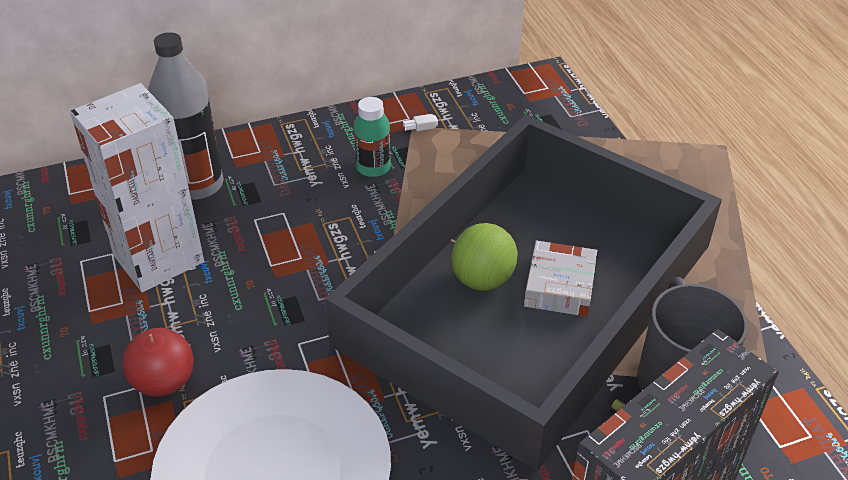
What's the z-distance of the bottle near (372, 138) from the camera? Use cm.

Approximately 123.0 cm.

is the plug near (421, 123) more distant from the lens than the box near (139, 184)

Yes.

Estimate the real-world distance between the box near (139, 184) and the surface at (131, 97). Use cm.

Approximately 9.0 cm.

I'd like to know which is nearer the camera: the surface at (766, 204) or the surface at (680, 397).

The surface at (680, 397).

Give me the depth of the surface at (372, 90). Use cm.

Approximately 158.1 cm.

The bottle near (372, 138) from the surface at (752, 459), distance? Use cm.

Approximately 56.7 cm.

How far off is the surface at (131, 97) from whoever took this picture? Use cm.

Approximately 103.9 cm.

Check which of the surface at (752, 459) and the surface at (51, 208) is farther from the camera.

The surface at (51, 208).

